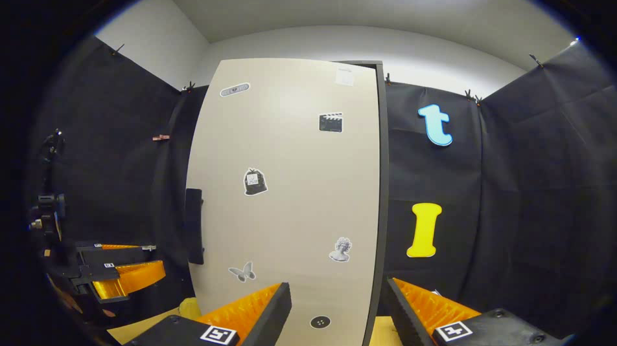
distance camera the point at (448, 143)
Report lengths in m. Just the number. 0.905
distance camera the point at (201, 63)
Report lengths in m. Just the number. 1.283
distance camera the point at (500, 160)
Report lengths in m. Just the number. 0.708
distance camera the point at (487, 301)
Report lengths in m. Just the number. 0.530
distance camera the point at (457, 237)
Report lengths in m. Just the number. 0.798
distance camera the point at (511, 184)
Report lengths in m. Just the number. 0.622
